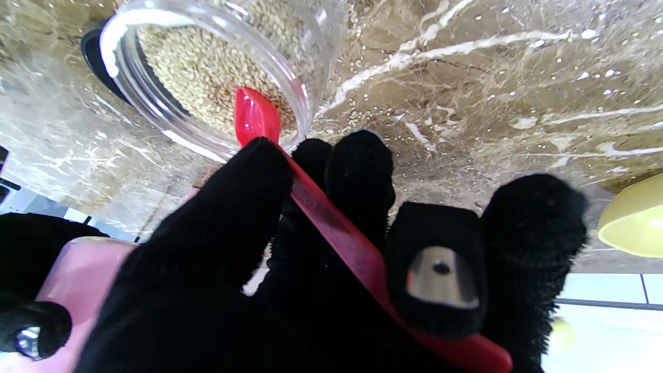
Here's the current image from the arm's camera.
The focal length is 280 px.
**Distance of the point at 215,113 from camera < 0.33 m? (Y/N)**
Y.

**Estimate how far from the lens the point at 622,345 is. Answer in meters. Leave out the unit.**
0.378

**The point at 151,90 is how far from the camera (meters)? Leave out the unit.**
0.132

**Given 0.5 m, is the point at 11,81 nearer the camera than that? (Y/N)**
Y.

**Quick check: how far is the point at 622,345 from the point at 11,81 (meters)? Leave out the unit.**
0.797

**hey which is further back, the point at 152,198 or the point at 490,85**
point at 152,198

**Report the depth value at the point at 485,56. Answer in meters. Leave out the unit.**
0.169

